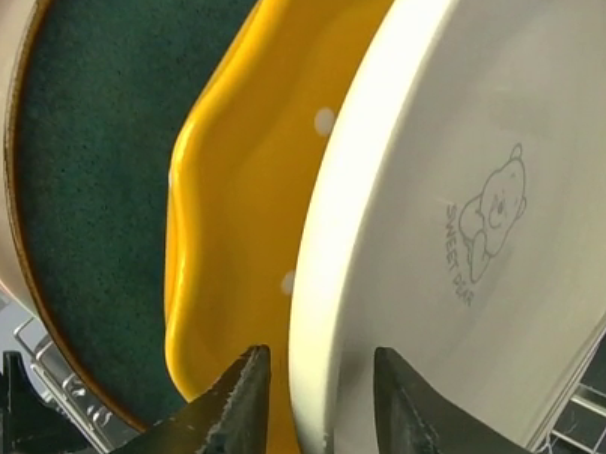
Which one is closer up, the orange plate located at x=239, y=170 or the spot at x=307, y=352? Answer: the spot at x=307, y=352
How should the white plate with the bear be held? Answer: Grip its rim firmly but gently so it doesn't slip or chip.
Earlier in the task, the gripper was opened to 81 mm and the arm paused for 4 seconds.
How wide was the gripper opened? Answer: 81 mm
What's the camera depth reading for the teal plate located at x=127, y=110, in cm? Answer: 17.2 cm
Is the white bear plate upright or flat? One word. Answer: Upright
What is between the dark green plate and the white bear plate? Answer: A yellow-orange dish with a wavy rim
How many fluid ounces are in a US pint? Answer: 16 fluid ounces
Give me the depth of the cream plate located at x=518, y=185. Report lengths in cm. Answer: 18.6 cm
